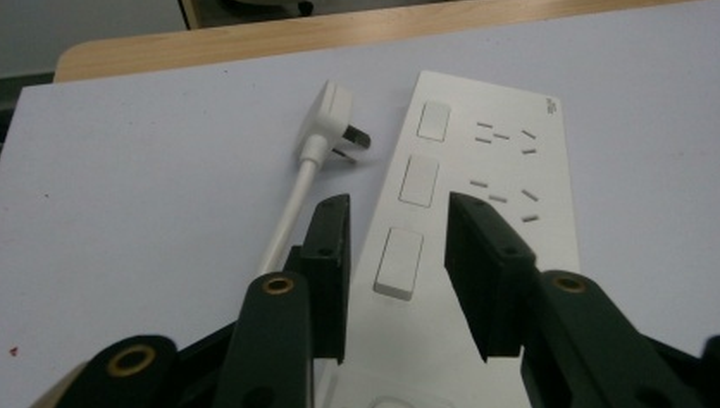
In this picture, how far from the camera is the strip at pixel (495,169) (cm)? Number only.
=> 17.9
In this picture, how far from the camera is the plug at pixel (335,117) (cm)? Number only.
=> 18.3
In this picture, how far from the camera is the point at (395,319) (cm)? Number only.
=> 13.1
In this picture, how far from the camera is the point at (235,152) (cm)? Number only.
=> 21.2
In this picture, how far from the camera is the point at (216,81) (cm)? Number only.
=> 25.2
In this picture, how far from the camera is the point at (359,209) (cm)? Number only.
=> 19.2
